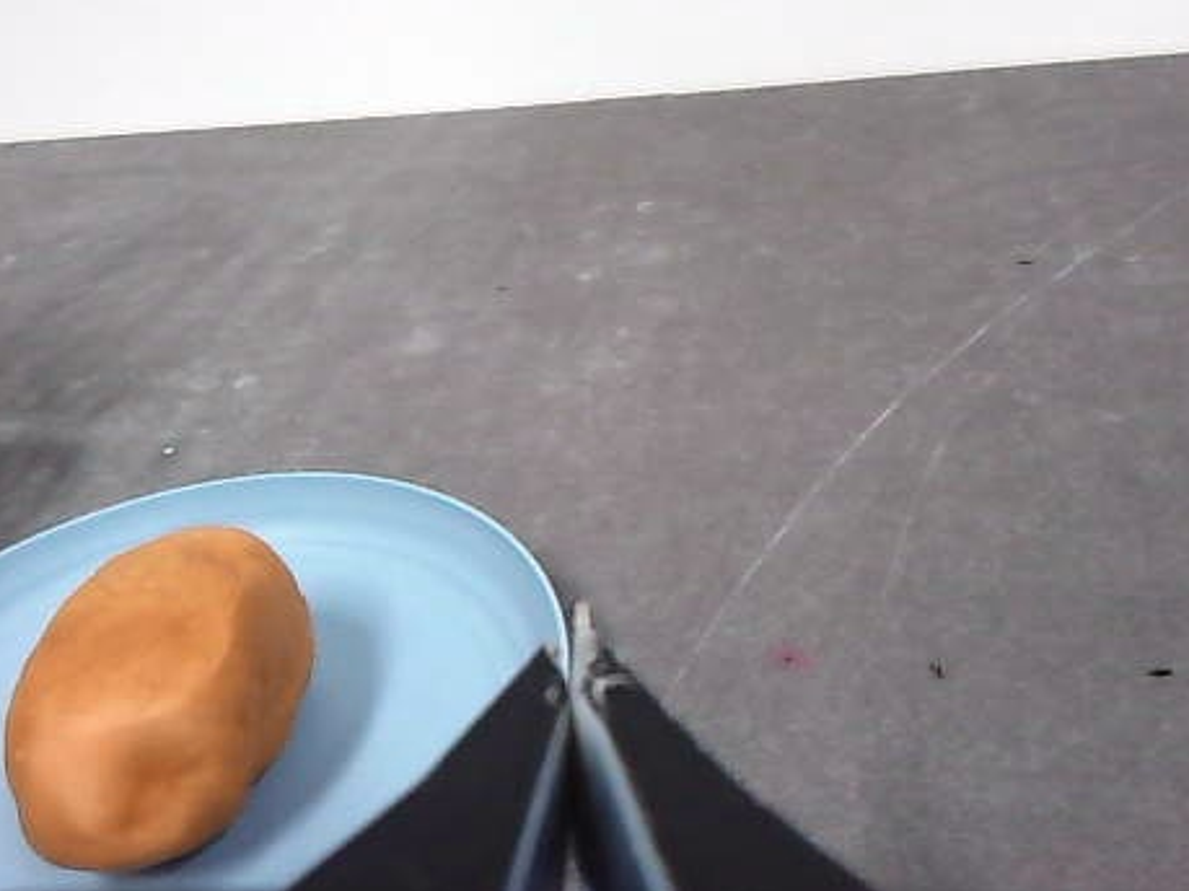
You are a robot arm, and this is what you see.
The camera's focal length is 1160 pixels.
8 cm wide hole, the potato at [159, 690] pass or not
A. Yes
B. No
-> A
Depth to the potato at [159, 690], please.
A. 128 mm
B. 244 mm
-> B
